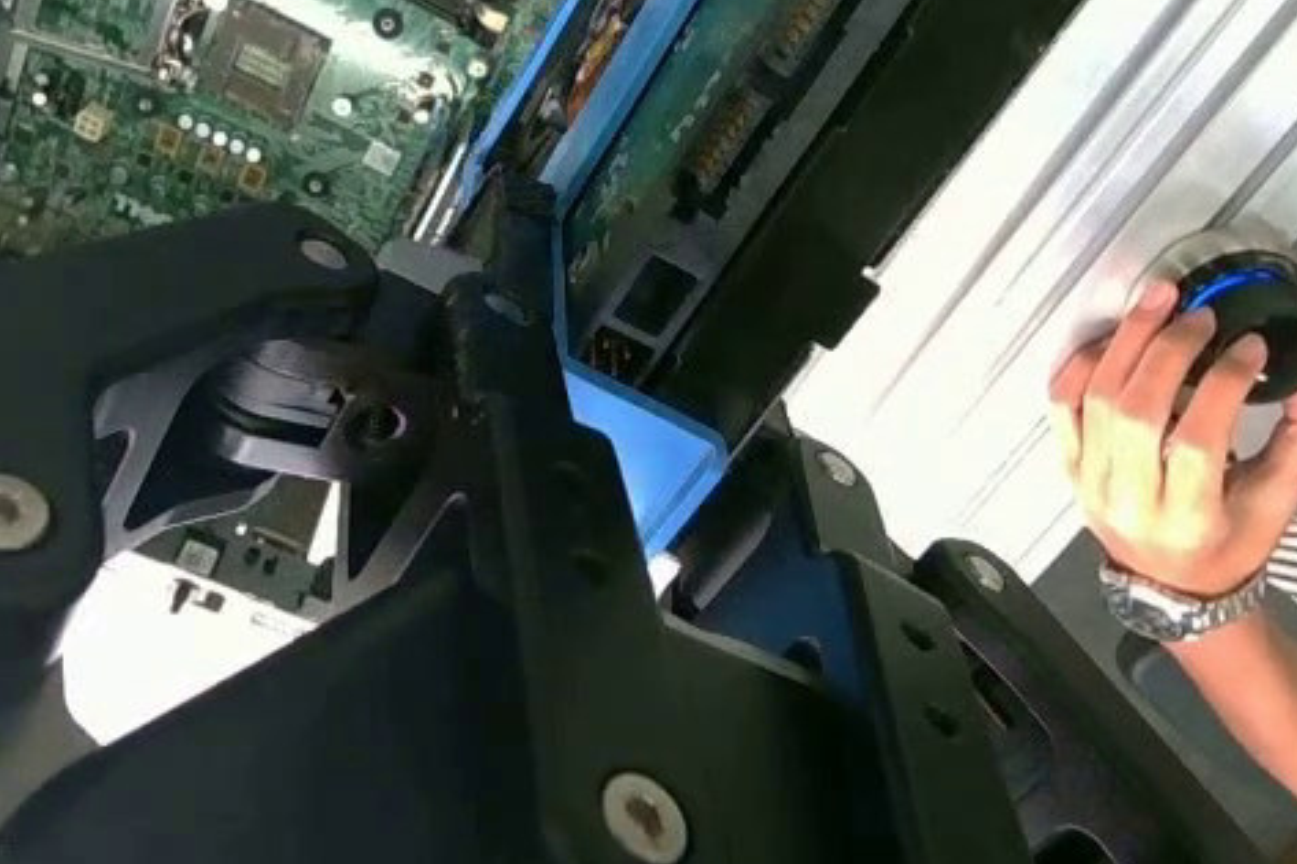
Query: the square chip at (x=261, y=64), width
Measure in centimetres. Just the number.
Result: 4.1
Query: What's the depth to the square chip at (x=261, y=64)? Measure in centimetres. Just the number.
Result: 42.9
